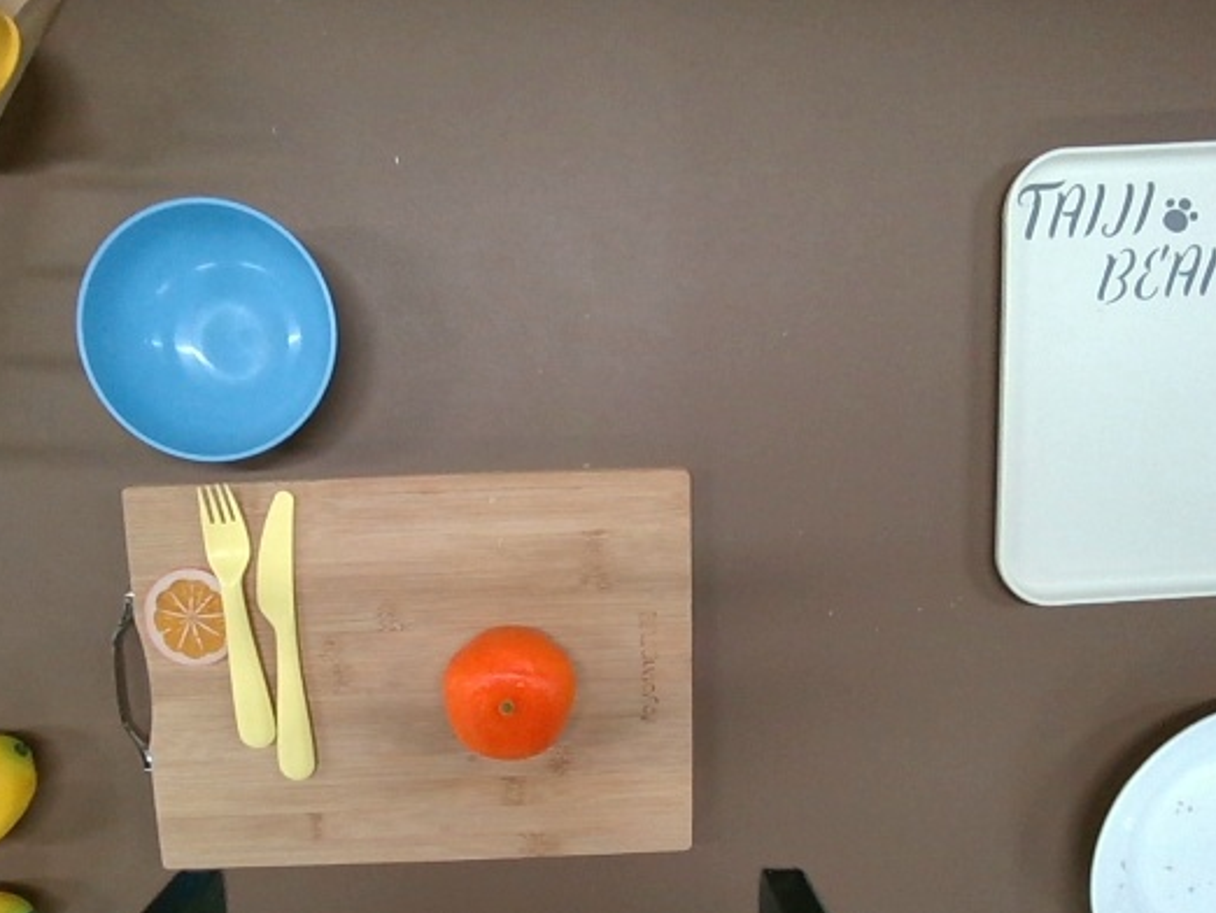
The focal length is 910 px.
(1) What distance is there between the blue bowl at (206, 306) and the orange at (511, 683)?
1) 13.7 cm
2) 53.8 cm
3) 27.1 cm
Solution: 3) 27.1 cm
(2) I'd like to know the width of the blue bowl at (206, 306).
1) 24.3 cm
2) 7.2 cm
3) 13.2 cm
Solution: 3) 13.2 cm
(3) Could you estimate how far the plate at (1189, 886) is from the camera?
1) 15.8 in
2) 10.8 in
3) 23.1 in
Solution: 3) 23.1 in
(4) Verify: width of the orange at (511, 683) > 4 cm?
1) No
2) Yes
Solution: 2) Yes
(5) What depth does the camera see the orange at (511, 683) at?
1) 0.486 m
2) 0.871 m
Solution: 1) 0.486 m
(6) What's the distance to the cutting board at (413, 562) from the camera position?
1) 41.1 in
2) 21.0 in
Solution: 2) 21.0 in
